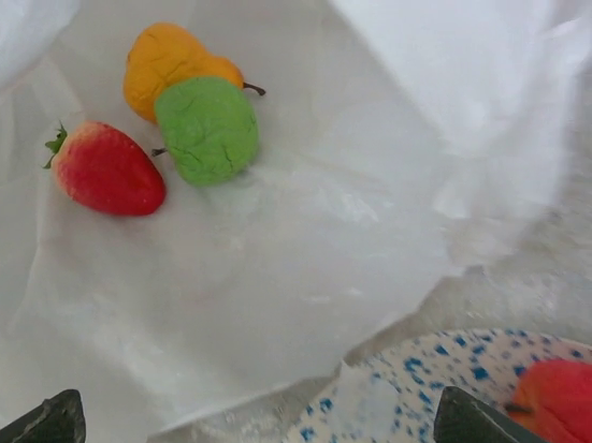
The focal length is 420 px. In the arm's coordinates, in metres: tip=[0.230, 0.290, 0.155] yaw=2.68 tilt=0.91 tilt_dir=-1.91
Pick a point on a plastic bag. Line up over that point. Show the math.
Plastic bag: pixel (412, 120)
Where the gripper would land: (299, 438)
Offset right in the image: about 0.088 m
Offset up in the image: about 0.208 m
Image right, in the arm's axes = (cos(yaw), sin(yaw)) = (cos(2.68), sin(2.68)) = (-0.895, 0.445)
Image up, in the arm's axes = (-sin(yaw), cos(yaw)) = (-0.445, -0.895)
Move = offset right * image right + offset up * image up = 0.088 * (-0.895, 0.445) + 0.208 * (-0.445, -0.895) = (-0.171, -0.147) m
Goal = tip + move = (0.230, 0.290) + (-0.171, -0.147) = (0.059, 0.143) m
Length of the move = sqrt((-0.171)^2 + (-0.147)^2) = 0.225 m
Lined up before the move (within 0.02 m)? 0.225 >= 0.02, so no
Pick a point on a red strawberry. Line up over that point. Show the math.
Red strawberry: pixel (103, 171)
Where the gripper would land: (299, 438)
Offset right in the image: about -0.118 m
Offset up in the image: about 0.159 m
Image right, in the arm's axes = (cos(yaw), sin(yaw)) = (cos(2.68), sin(2.68)) = (-0.895, 0.445)
Image up, in the arm's axes = (-sin(yaw), cos(yaw)) = (-0.445, -0.895)
Move = offset right * image right + offset up * image up = -0.118 * (-0.895, 0.445) + 0.159 * (-0.445, -0.895) = (0.035, -0.195) m
Goal = tip + move = (0.230, 0.290) + (0.035, -0.195) = (0.265, 0.095) m
Length of the move = sqrt(0.035^2 + (-0.195)^2) = 0.198 m
Lined up before the move (within 0.02 m)? 0.198 >= 0.02, so no
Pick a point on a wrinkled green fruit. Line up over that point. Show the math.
Wrinkled green fruit: pixel (203, 113)
Where the gripper would land: (299, 438)
Offset right in the image: about -0.046 m
Offset up in the image: about 0.175 m
Image right, in the arm's axes = (cos(yaw), sin(yaw)) = (cos(2.68), sin(2.68)) = (-0.895, 0.445)
Image up, in the arm's axes = (-sin(yaw), cos(yaw)) = (-0.445, -0.895)
Move = offset right * image right + offset up * image up = -0.046 * (-0.895, 0.445) + 0.175 * (-0.445, -0.895) = (-0.037, -0.177) m
Goal = tip + move = (0.230, 0.290) + (-0.037, -0.177) = (0.193, 0.113) m
Length of the move = sqrt((-0.037)^2 + (-0.177)^2) = 0.181 m
Lined up before the move (within 0.02 m)? 0.181 >= 0.02, so no
